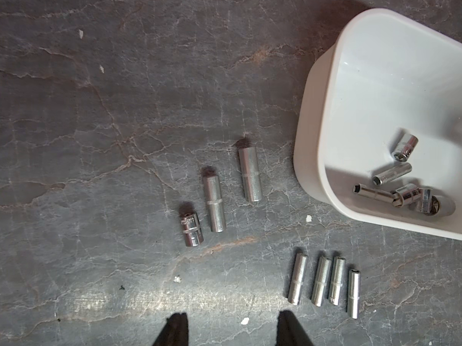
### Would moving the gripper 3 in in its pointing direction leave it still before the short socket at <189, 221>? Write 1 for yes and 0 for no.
1

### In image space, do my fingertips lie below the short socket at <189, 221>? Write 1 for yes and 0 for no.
1.

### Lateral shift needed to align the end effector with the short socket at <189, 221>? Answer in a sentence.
To line the gripper up with the short socket at <189, 221>, it needs to move 36 mm left.

